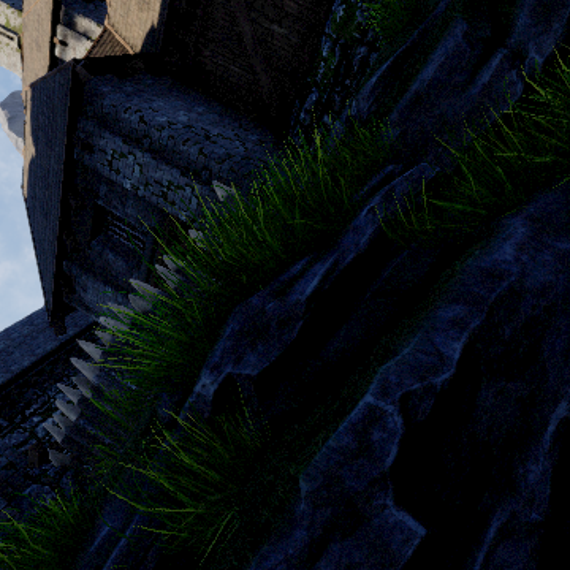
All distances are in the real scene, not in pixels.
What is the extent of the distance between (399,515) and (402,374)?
695mm

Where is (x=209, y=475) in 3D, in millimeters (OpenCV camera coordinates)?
(-485, 1237, 3114)

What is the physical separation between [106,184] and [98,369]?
6.29 m

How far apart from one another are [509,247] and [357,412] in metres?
1.67

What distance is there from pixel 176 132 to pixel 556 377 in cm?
954

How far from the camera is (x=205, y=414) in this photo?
3472 millimetres

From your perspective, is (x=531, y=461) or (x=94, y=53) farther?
(x=94, y=53)

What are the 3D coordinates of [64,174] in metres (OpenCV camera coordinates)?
(-5.04, -2.44, 11.62)

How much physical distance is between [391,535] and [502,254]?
1.94 metres

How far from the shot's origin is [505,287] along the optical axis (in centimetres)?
314

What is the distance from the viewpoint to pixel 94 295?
1331 centimetres

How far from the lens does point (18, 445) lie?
19909 millimetres

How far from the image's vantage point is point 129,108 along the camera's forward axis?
11.0m

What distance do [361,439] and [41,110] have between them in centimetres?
1308

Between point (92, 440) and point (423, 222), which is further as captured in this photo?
point (92, 440)

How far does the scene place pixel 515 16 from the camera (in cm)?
463

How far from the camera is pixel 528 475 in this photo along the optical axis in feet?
8.91

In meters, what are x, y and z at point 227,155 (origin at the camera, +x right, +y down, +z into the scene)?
(-1.22, -2.59, 10.81)

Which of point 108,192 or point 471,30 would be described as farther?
point 108,192

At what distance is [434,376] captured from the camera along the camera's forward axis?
2600 mm

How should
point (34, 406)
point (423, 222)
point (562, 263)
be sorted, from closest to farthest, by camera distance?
1. point (562, 263)
2. point (423, 222)
3. point (34, 406)

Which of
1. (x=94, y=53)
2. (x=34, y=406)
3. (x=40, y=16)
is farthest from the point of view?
(x=34, y=406)

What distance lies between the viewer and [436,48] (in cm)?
516
